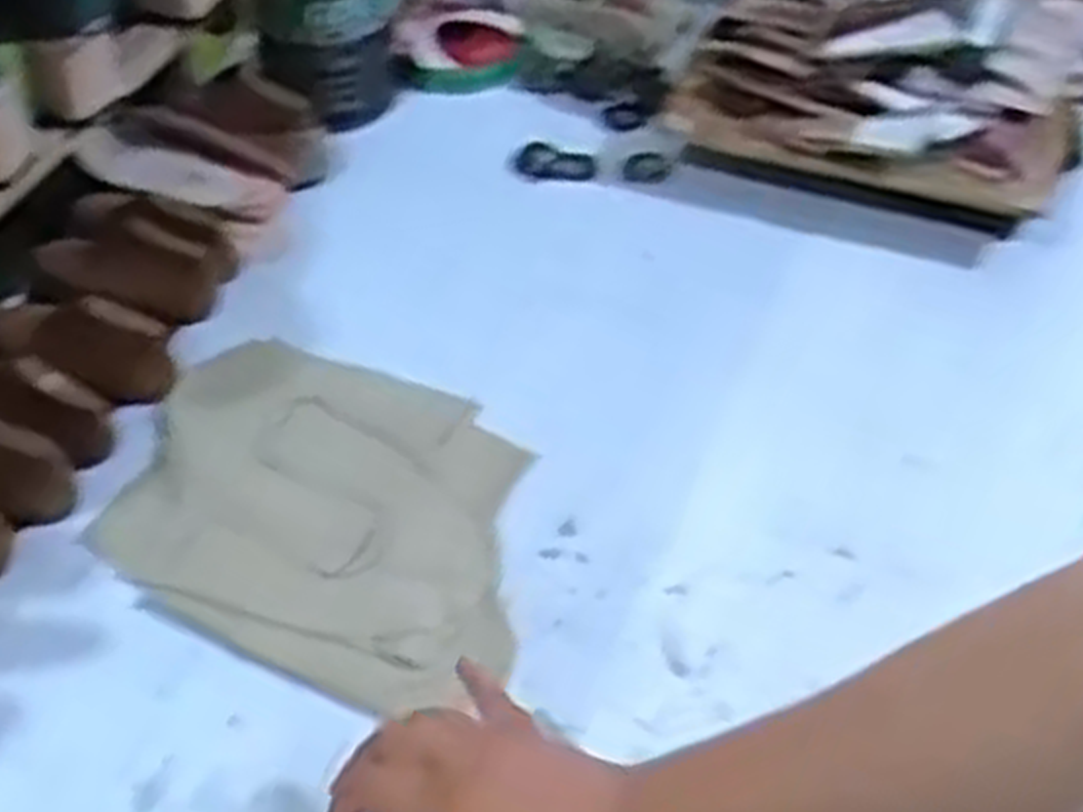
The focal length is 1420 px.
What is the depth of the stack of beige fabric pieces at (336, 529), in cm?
83.2
